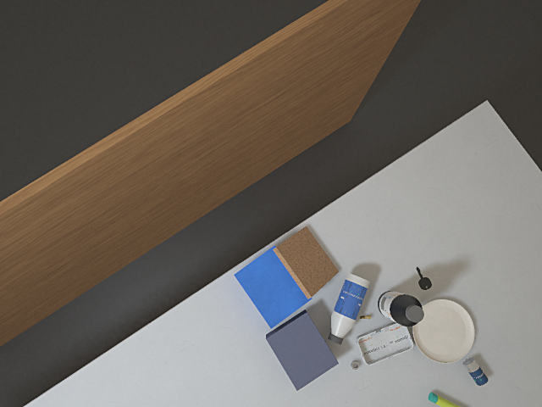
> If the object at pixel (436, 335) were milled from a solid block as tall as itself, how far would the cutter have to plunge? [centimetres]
0.9
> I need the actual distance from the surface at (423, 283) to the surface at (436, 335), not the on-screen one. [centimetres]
11.3
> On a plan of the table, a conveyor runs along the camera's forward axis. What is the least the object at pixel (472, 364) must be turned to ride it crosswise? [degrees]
57
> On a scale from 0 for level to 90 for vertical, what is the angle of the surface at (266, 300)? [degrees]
0
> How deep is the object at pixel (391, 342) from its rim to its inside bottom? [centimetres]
1.5
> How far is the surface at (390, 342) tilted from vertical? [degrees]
90
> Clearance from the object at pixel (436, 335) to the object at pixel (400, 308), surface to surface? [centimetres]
2.4
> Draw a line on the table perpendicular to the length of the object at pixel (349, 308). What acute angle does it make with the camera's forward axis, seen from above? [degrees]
67
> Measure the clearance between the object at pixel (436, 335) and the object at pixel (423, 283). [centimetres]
2.6
